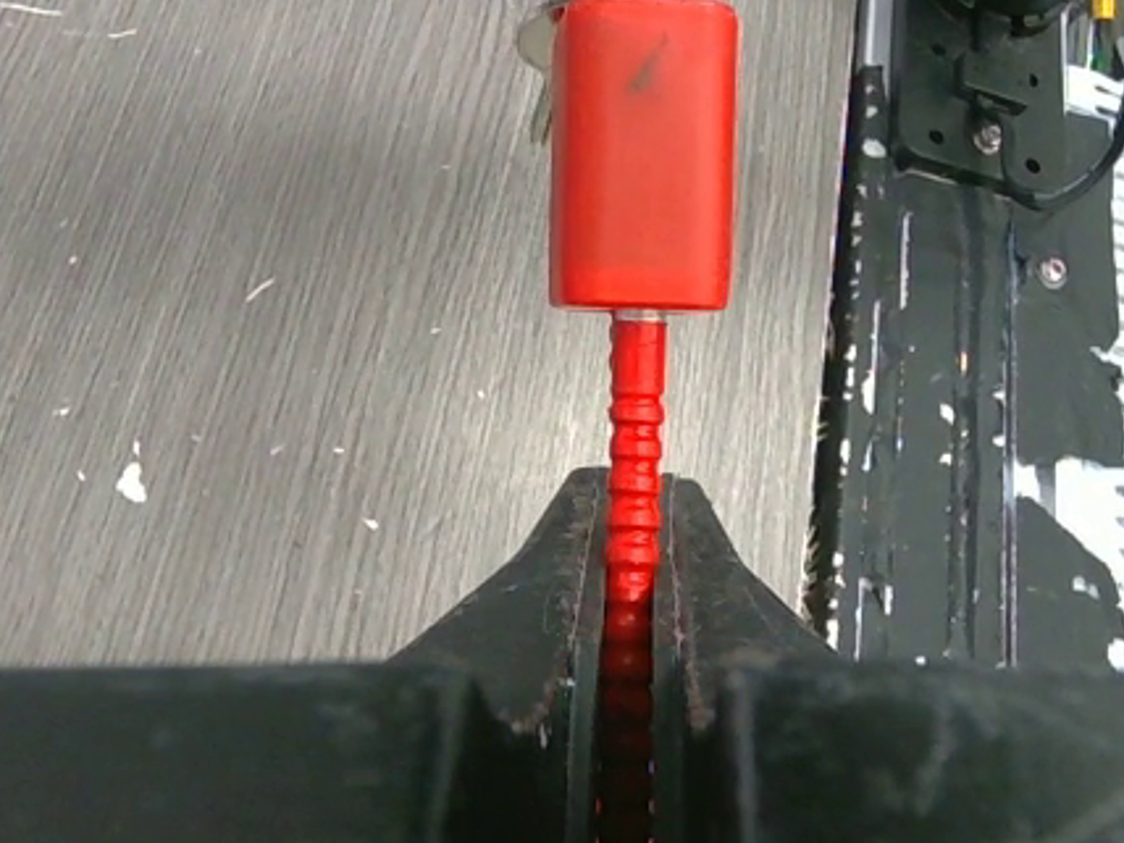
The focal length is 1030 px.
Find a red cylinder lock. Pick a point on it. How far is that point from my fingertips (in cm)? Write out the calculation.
Where the fingertips would meet: at (623, 495), depth ≈ 14.9 cm
Red cylinder lock: at (642, 64), depth ≈ 9.9 cm
Forward = object depth − fingertip depth = 9.9 − 14.9 = -5.0 cm
Right of the fingertips ≈ 0.3 cm
Down from the fingertips ≈ -4.7 cm
Total distance = √(forward² + right² + down²) = √((-5.0)² + 0.3² + (-4.7)²) = 6.9 cm
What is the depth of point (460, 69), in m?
0.343
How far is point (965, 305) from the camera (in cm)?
36.3
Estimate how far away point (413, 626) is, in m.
0.278
